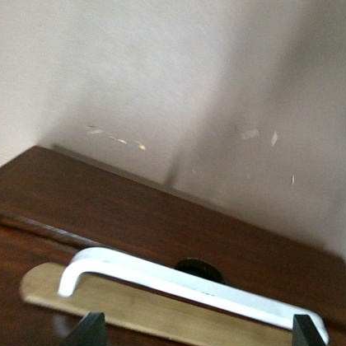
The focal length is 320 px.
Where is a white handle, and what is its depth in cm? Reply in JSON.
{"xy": [189, 284], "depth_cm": 17.6}
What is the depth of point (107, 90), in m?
0.274
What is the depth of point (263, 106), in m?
0.282
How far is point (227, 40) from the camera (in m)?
0.256
